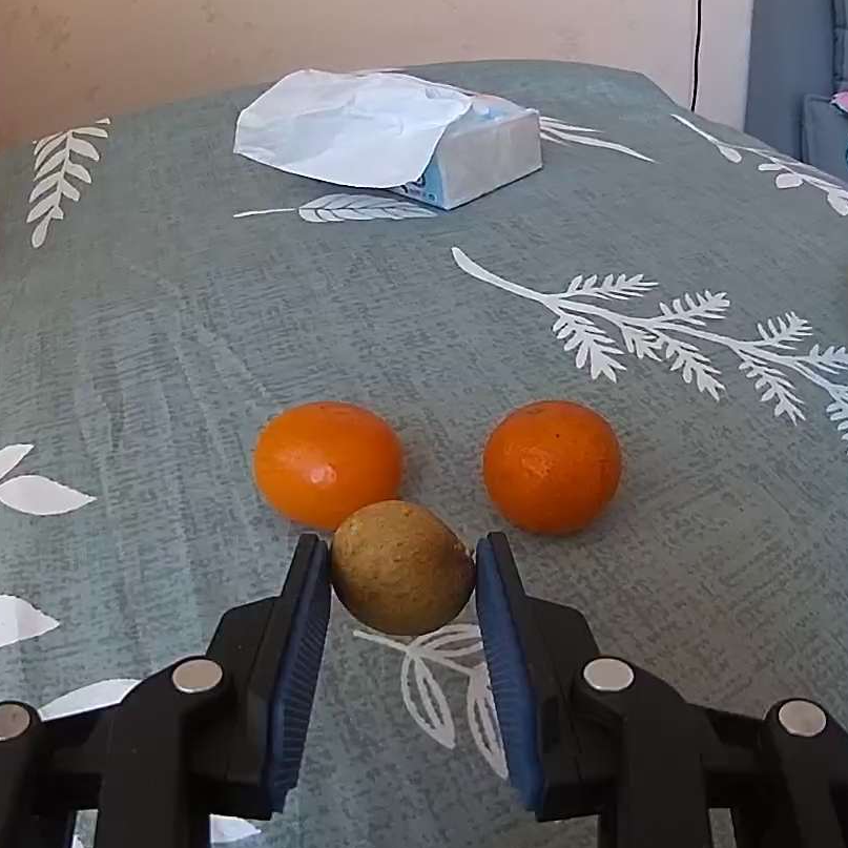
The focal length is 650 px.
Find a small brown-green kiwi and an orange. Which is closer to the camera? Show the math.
Small brown-green kiwi: at (399, 564), depth ≈ 11.4 cm
Orange: at (552, 455), depth ≈ 16.3 cm
Compare the depths: 11.4 < 16.3
Closer: small brown-green kiwi
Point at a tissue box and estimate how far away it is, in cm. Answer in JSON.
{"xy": [488, 147], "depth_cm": 33.9}
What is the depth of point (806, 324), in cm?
25.4
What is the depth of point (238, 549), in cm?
18.0
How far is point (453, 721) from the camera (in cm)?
13.8
